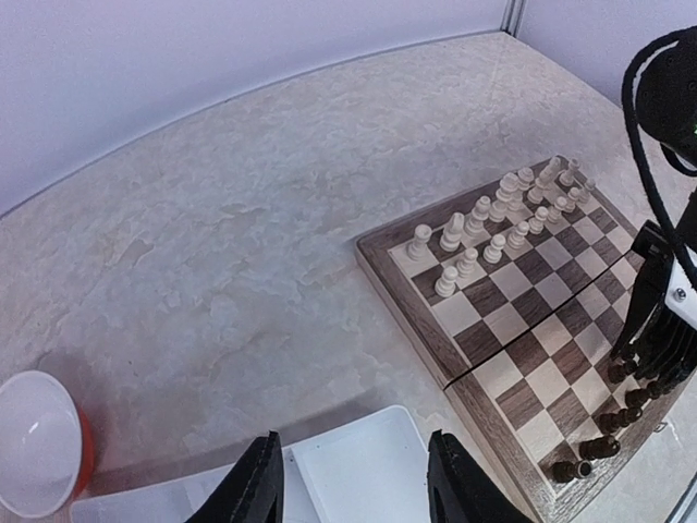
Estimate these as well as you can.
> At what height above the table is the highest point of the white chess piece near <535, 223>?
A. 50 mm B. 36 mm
A
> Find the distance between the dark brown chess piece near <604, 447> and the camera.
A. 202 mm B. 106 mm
A
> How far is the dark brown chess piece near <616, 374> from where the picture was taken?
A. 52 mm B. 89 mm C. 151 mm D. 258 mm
D
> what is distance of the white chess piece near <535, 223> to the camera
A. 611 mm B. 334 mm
B
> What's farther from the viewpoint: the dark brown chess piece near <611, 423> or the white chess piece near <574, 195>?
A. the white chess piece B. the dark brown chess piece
A
